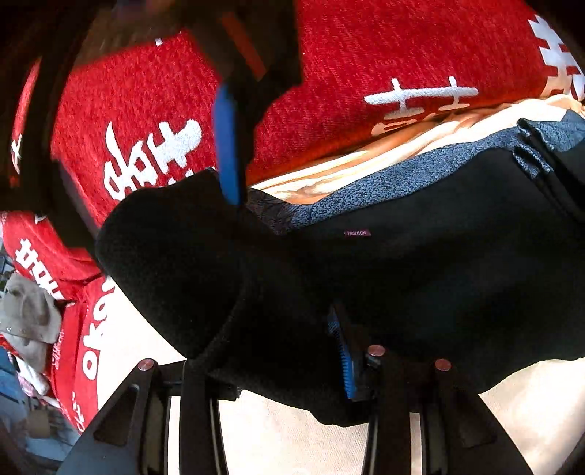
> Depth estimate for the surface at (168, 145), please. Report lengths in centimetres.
About 21.8 centimetres.
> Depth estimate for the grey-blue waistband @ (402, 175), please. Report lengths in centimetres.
About 18.7 centimetres.
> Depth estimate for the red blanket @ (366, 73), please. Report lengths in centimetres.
About 16.9 centimetres.
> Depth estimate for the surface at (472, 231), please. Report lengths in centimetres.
About 14.3 centimetres.
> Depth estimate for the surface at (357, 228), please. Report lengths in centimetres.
About 18.6 centimetres.
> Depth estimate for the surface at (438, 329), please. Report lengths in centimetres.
About 12.6 centimetres.
